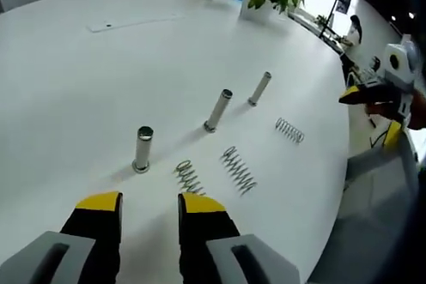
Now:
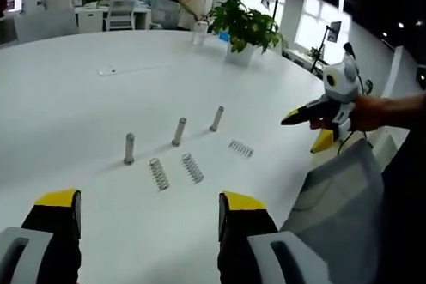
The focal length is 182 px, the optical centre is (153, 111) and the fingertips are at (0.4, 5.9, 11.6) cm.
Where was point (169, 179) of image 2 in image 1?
[206, 190]
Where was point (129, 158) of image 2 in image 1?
[142, 163]
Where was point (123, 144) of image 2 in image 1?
[134, 142]
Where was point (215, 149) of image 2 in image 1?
[260, 134]
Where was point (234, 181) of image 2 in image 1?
[286, 183]
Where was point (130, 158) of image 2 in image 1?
[144, 163]
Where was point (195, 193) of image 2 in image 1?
[247, 209]
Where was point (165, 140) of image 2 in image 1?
[193, 124]
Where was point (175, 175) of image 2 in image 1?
[213, 183]
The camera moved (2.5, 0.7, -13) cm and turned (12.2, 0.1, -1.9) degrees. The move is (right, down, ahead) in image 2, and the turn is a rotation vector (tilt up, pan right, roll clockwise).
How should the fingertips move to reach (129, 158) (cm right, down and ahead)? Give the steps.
Same point in image 1: (142, 163)
Lens distortion: small
With the camera's turn undone = (142, 163) rotated by (-12.2, -0.1, 1.9) degrees = (138, 208)
Shift in y = 208 - 158 = 50 px
Pixels from centre = 208 - 111 = 97 px
Depth = (focal length * move down - pixels from centre * move ahead) / shift = (182 * 0.7 - 97 * (-13)) / 50 = (127.4 - (-1261)) / 50 = 1388.4 / 50 = 27.8 cm
Right of the camera ≈ -3.8 cm
Down from the camera ≈ 7.4 cm
From the fingertips = (right, down, depth) - fingertips = (-3.8, 7.4, 27.8) - (0.4, 5.9, 11.6) = (-4.2, 1.5, 16.2) cm
Between the fingers? no
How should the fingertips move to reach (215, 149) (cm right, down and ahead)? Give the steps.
Same point in image 1: (260, 134)
Lens distortion: too large to triangulate
Estimated depth ≈ 33.4 cm
Right of the camera ≈ 12.0 cm
Down from the camera ≈ 7.5 cm
From the fingertips = (right, down, depth) - fingertips = (12.0, 7.5, 33.4) - (0.4, 5.9, 11.6) = (11.6, 1.6, 21.8) cm
Between the fingers? no
